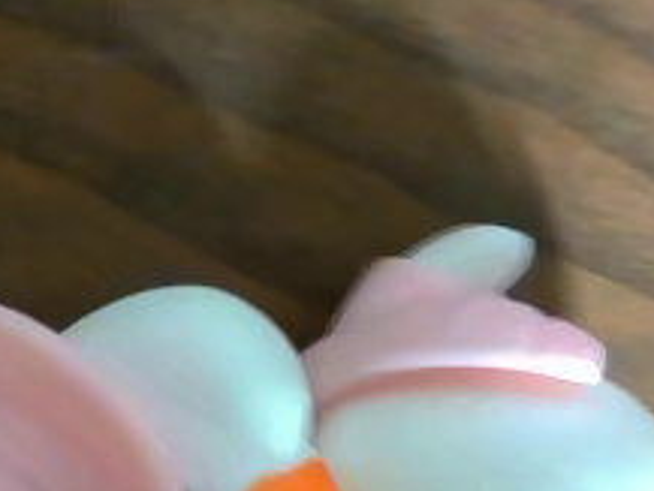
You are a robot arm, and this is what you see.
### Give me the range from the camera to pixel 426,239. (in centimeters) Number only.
13.2

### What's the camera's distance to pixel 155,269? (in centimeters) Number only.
11.6

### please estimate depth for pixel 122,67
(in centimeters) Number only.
10.9

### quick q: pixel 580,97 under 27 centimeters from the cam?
Yes.

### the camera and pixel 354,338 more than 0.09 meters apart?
Yes.

